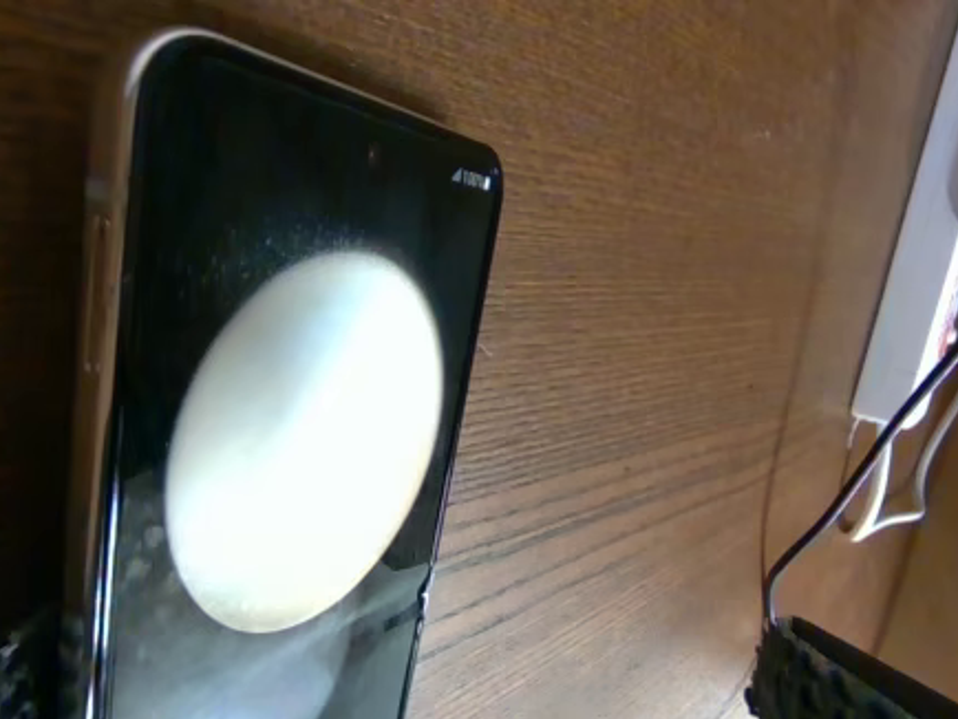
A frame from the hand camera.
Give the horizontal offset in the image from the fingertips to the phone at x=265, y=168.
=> 18 mm to the left.
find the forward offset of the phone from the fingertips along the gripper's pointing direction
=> 14 mm in the pointing direction.
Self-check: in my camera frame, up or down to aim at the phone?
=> Looks like up.
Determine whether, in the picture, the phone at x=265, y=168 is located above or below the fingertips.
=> In the picture, the phone at x=265, y=168 is above the fingertips.
